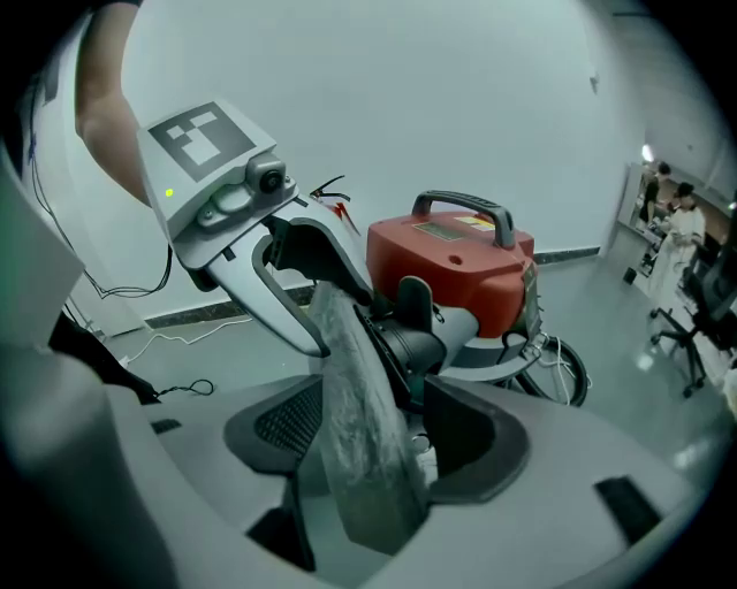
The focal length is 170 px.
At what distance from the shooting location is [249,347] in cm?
59.1

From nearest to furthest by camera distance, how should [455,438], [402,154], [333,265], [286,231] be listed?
[455,438]
[286,231]
[333,265]
[402,154]

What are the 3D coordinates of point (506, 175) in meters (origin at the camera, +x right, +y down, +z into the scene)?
(0.561, -0.476, 0.511)

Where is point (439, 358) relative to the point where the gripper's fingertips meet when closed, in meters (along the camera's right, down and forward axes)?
(0.070, 0.005, 0.035)

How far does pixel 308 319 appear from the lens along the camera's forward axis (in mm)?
112

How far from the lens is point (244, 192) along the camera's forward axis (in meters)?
0.092

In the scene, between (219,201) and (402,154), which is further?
(402,154)

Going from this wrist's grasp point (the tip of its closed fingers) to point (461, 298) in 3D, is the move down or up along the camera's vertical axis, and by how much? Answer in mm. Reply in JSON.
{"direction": "up", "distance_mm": 48}

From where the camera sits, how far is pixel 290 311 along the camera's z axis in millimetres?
105

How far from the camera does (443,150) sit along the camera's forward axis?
457 mm

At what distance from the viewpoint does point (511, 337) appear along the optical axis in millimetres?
152

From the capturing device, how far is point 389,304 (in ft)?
0.620

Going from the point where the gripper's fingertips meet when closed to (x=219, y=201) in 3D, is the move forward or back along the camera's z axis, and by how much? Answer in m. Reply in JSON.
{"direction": "back", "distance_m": 0.024}

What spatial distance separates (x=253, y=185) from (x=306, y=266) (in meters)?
0.087

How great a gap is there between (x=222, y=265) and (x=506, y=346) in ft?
0.831

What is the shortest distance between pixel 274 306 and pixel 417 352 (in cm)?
10.9

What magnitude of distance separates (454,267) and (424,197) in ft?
0.465

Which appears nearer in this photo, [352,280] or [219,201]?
[219,201]

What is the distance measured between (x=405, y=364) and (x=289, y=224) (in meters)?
0.140

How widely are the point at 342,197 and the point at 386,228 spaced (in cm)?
32.8

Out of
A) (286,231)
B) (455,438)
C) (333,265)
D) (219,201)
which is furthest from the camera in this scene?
(333,265)

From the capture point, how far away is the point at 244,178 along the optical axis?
3.56 inches

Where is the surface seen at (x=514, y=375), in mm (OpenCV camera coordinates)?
(175, 100, 159)

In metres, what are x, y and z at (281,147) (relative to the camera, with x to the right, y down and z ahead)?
(-0.262, -0.439, 0.401)

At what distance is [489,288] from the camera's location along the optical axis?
132 mm

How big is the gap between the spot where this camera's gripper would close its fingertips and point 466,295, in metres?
0.109

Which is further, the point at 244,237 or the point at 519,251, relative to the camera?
the point at 519,251
